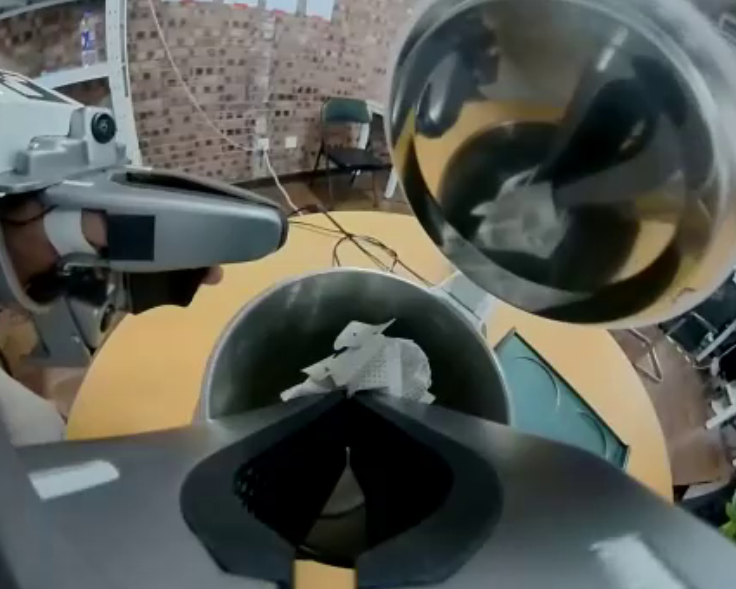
Which one is deeper in the image, the point at column 546, row 340 or the point at column 180, row 407?
[A] the point at column 180, row 407
[B] the point at column 546, row 340
B
Is the separation between the point at column 149, row 113 and the camera under 20 inches?
[A] No
[B] Yes
A
I wonder if the point at column 179, row 73 is further away from the camera than the point at column 362, row 54.
[A] Yes
[B] No
B
how far apart the point at column 180, row 407 and the point at column 149, row 113
[A] 562.5 inches
[B] 143.9 inches
[C] 72.8 inches
[D] 284.5 inches
C
